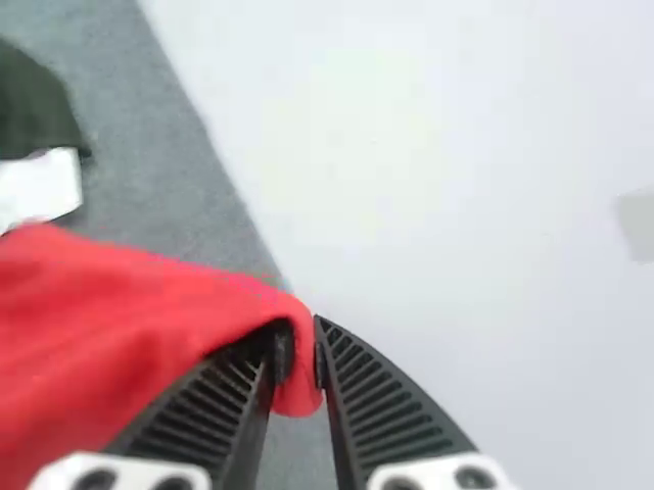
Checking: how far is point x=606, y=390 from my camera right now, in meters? 0.395 m
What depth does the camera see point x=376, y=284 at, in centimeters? 49.3 cm
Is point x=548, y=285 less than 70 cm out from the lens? yes
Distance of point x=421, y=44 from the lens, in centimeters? 41.7 cm
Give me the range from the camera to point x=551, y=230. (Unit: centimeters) 38.6 cm
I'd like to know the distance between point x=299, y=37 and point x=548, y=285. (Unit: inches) 13.4 in
